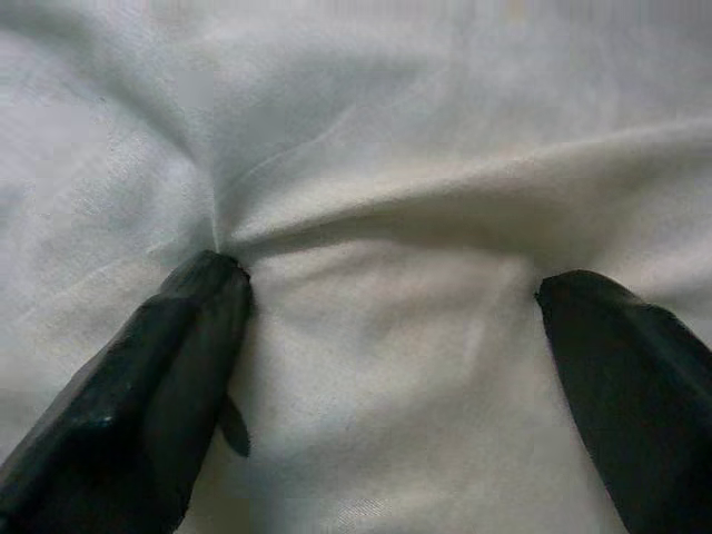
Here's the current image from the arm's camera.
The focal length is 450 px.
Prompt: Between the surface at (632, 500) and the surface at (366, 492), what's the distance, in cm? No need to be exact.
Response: 4 centimetres.

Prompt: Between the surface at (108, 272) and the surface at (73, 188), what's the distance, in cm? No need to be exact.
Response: 2 centimetres.

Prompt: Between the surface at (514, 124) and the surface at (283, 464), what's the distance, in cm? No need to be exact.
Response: 8 centimetres.

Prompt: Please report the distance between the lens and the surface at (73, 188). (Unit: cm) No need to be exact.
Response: 9 centimetres.

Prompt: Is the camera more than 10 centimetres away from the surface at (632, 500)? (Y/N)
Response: N.

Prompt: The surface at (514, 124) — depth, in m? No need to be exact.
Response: 0.10 metres.

